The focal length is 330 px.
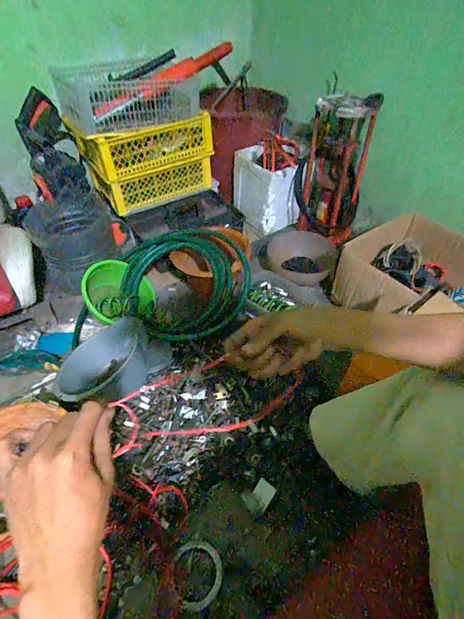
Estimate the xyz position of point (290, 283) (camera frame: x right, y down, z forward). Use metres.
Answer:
(0.191, -0.083, 1.061)

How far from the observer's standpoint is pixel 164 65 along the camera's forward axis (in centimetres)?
101.3

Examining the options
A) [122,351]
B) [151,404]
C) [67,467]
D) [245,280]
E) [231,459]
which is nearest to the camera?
[67,467]

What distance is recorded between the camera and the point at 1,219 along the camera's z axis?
3.517 ft

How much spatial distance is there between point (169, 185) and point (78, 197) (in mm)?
313

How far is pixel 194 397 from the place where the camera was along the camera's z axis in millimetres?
813

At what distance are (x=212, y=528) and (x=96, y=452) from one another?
0.49 meters

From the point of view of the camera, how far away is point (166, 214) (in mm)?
1236

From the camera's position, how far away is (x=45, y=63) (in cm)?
103.6

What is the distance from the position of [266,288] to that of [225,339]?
0.27 m

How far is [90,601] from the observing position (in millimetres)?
209

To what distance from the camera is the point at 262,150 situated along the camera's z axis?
3.813 ft

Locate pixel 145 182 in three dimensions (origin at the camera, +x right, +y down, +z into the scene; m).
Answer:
(-0.303, -0.448, 1.171)

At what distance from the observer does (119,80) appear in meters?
0.94

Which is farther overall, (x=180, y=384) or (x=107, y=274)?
(x=107, y=274)

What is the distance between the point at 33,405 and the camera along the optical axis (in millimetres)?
695

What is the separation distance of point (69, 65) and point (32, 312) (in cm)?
76.3

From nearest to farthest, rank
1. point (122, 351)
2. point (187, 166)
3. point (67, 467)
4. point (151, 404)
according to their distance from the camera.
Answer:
1. point (67, 467)
2. point (151, 404)
3. point (122, 351)
4. point (187, 166)

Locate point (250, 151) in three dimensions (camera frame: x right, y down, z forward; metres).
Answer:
(0.067, -0.566, 1.194)

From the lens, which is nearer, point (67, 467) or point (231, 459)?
point (67, 467)

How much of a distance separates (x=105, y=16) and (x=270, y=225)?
78.2 centimetres

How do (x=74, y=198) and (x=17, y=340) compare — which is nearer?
(x=17, y=340)

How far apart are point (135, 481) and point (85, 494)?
49.3cm
